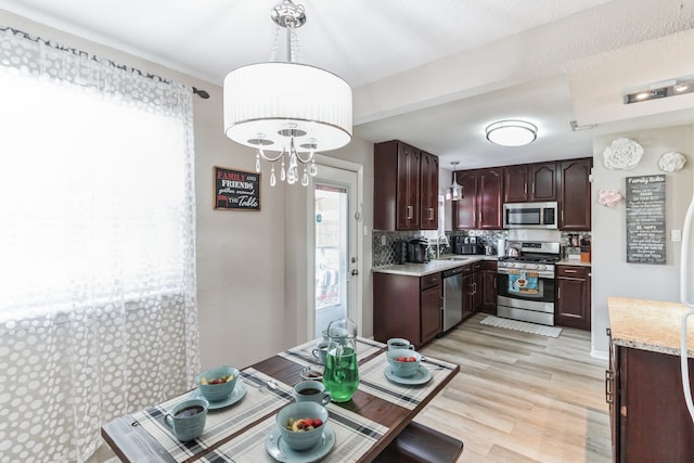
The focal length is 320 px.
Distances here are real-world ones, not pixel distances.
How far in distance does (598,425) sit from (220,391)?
2.61m

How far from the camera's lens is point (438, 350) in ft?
11.6

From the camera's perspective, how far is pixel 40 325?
151 cm

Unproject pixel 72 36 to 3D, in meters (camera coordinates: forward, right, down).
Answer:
(1.65, -1.43, -1.01)

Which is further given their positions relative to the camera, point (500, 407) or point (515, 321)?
point (515, 321)

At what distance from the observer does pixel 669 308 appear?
196 cm

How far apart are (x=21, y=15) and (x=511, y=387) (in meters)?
3.99

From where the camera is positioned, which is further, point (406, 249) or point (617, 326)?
point (406, 249)

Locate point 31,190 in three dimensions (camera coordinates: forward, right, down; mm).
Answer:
(1476, -1469, -192)

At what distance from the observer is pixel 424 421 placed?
230cm

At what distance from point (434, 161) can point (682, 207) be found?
251cm

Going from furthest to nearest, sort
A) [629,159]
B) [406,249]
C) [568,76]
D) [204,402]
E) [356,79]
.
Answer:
[406,249] → [629,159] → [356,79] → [568,76] → [204,402]

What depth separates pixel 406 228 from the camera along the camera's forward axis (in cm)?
378

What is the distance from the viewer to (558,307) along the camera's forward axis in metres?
4.37

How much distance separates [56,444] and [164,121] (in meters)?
1.78

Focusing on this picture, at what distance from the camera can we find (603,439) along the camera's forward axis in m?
2.10

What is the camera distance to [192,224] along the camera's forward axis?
201cm

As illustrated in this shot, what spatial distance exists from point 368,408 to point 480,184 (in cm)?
484

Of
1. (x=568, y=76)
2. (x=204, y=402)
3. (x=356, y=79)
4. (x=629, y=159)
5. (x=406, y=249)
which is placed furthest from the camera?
(x=406, y=249)

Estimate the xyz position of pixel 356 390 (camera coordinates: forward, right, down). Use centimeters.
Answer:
(130, 4, 65)

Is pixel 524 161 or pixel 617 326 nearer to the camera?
pixel 617 326

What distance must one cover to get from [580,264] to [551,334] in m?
1.06

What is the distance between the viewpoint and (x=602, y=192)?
3279 mm
